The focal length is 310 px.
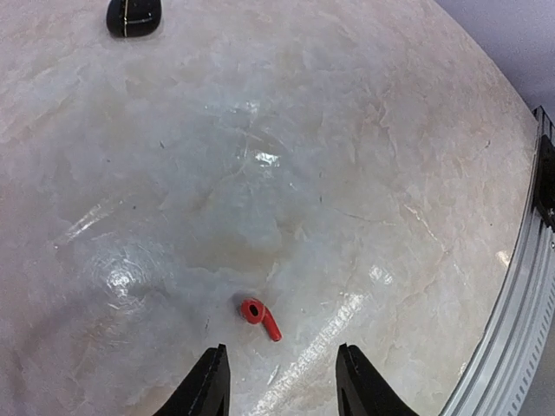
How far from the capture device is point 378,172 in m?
0.236

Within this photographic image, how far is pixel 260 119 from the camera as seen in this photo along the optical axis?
0.217 metres

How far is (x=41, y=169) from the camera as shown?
15.8cm

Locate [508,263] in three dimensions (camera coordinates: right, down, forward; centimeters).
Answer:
(24.9, 5.9, 26.4)

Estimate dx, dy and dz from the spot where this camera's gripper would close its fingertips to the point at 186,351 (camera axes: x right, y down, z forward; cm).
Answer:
(-5.4, 3.1, 6.2)

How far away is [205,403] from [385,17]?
0.425m

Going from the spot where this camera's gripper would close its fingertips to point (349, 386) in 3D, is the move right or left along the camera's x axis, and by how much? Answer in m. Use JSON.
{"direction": "right", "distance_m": 0.020}

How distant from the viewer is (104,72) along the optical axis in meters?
0.191

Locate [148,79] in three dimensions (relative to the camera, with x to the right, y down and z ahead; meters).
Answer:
(-0.096, -0.096, 0.200)

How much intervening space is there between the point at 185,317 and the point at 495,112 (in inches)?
18.00

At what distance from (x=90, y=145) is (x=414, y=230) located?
9.74 inches

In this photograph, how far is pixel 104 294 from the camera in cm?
15.2

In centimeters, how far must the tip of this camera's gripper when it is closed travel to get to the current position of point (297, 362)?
9.1

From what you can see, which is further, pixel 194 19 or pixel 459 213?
pixel 459 213

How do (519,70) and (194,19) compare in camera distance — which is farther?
(519,70)

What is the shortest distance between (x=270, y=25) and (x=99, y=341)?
288 millimetres

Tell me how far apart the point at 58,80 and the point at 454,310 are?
370 mm

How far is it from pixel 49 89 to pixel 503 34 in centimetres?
70.0

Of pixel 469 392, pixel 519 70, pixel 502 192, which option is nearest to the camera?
pixel 469 392

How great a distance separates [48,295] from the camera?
13.9 centimetres

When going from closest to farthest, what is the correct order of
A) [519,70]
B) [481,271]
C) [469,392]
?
[469,392]
[481,271]
[519,70]

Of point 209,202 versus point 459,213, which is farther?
point 459,213

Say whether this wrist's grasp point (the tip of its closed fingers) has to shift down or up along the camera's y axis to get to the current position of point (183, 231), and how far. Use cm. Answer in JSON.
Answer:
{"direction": "up", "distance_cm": 3.7}

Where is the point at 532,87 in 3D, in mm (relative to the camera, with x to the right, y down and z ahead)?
(514, -245, 433)

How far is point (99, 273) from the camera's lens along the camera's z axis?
154 millimetres

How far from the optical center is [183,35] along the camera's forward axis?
0.222 meters

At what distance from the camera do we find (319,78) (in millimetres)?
249
